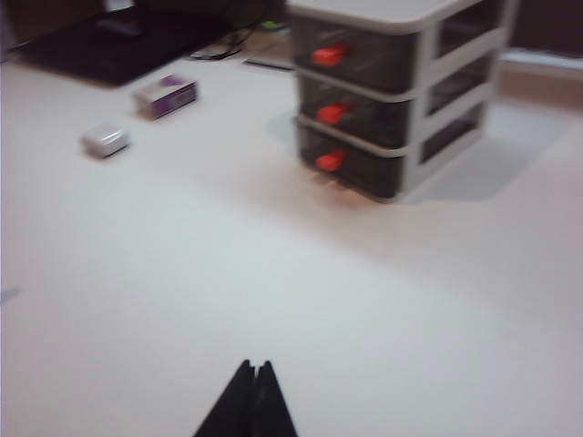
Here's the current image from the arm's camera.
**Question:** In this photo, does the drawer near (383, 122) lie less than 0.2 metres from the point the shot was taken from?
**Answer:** No

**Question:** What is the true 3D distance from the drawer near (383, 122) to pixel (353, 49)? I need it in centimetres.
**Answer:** That's roughly 6.1 centimetres.

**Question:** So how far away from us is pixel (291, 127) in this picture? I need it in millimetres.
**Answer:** The camera is 510 millimetres from pixel (291, 127).

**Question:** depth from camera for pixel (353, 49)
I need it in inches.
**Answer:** Depth: 12.4 inches.

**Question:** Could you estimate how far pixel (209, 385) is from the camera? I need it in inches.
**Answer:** 10.5 inches, roughly.

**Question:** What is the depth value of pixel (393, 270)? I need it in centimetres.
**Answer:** Its depth is about 32.2 centimetres.

